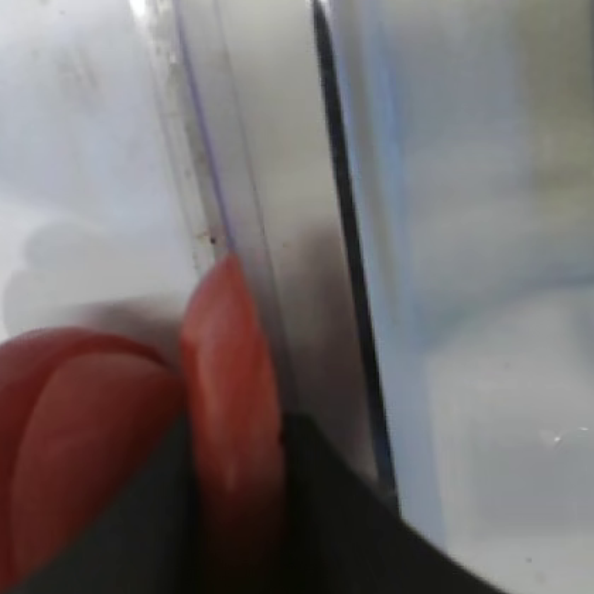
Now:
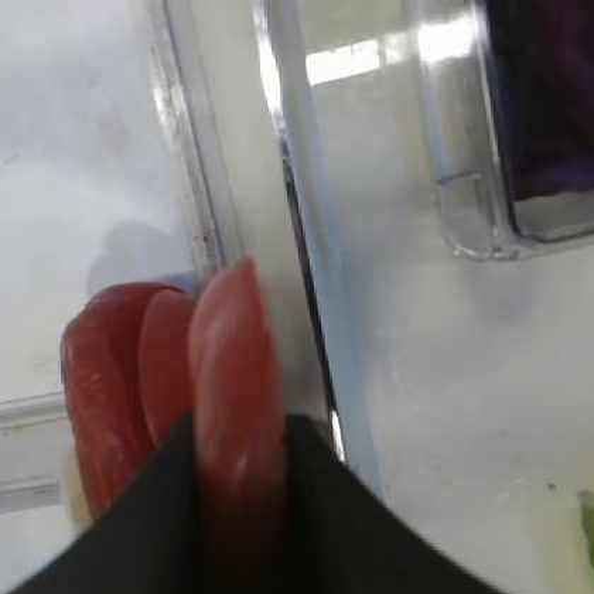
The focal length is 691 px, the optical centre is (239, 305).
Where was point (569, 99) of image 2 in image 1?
out of view
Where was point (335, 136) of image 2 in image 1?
[417, 91]
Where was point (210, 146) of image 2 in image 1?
[221, 101]
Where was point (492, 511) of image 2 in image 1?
out of view
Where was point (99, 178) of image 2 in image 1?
[59, 146]
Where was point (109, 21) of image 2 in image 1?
out of view
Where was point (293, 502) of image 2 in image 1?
on the gripper
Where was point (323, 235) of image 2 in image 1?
[387, 240]
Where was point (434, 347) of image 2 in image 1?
[543, 404]
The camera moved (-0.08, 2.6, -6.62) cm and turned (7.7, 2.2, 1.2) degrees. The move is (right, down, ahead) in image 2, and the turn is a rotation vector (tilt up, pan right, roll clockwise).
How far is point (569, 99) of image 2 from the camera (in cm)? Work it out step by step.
In image 1: out of view, so can't triangulate
Estimated depth ~ 17.6 cm
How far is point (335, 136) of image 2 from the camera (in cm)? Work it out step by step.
In image 1: (417, 91)
Lens distortion: small
With the camera's turn undone = (417, 91) rotated by (-7.7, -2.2, -1.2) degrees = (380, 187)
Shift in y = 187 - 136 = 51 px
Pixels from centre = 187 - 305 = -118 px
Depth = (focal length * move down - pixels from centre * move ahead) / shift = (691 * 2.6 - (-118) * (-6.62)) / 51 = (1796.6 - 781.16) / 51 = 1015.44 / 51 = 19.9 cm
